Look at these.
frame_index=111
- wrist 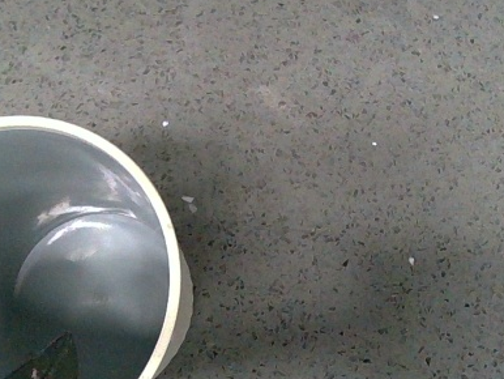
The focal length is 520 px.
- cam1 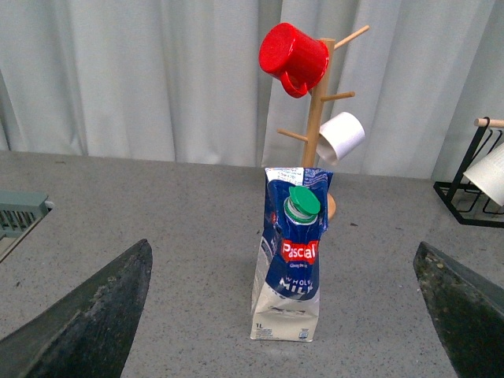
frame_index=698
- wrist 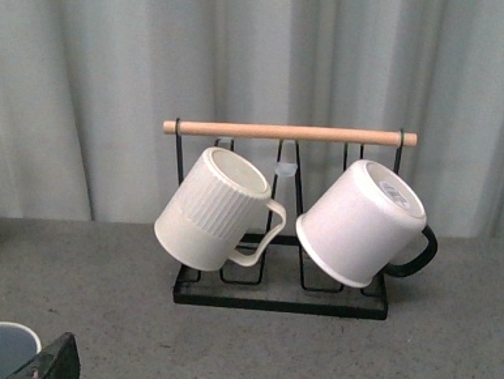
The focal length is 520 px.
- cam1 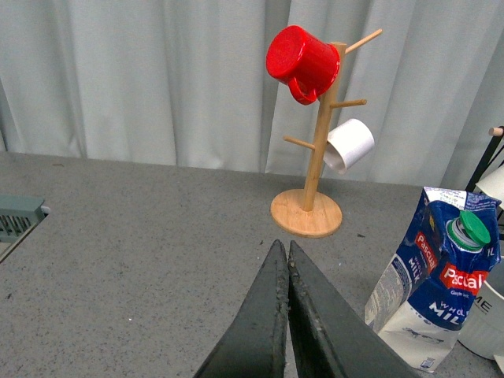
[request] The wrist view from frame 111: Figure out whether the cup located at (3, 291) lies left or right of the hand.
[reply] Looks like left.
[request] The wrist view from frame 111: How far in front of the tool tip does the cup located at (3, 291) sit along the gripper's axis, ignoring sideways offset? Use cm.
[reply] Roughly 8.6 cm.
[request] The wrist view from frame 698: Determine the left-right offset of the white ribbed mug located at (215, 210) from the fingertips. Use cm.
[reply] About 3.1 cm left, I think.
